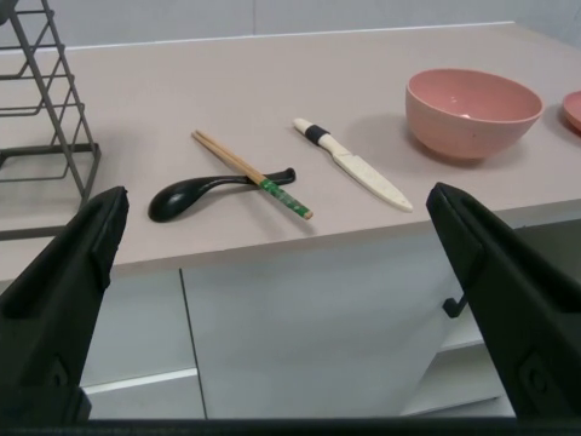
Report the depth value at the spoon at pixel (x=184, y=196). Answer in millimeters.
375 mm
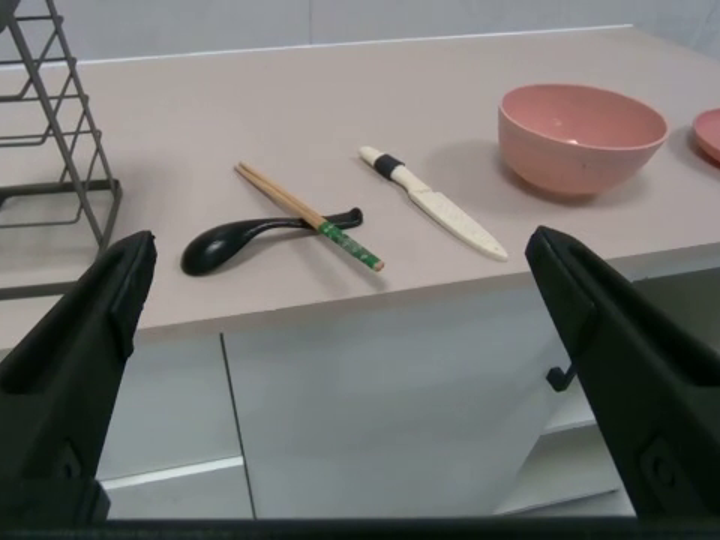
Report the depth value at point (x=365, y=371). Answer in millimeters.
457 mm
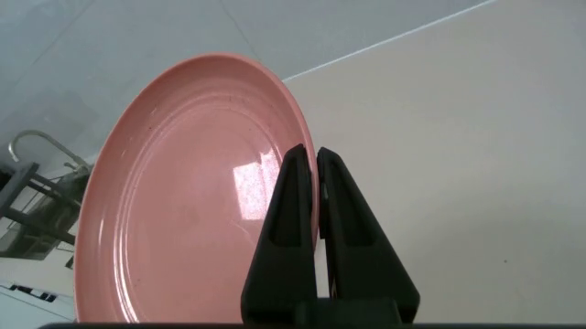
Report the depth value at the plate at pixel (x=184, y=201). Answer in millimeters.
169 mm
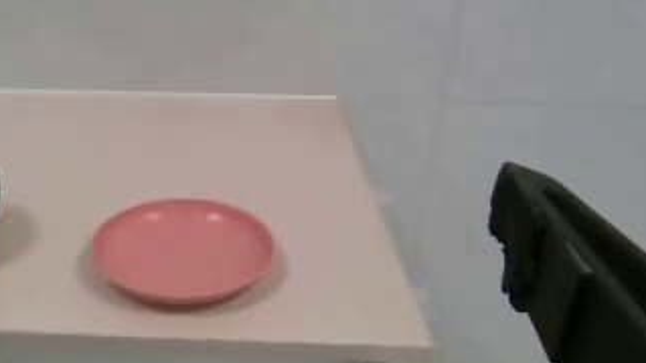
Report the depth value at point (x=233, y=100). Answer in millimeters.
1000 mm
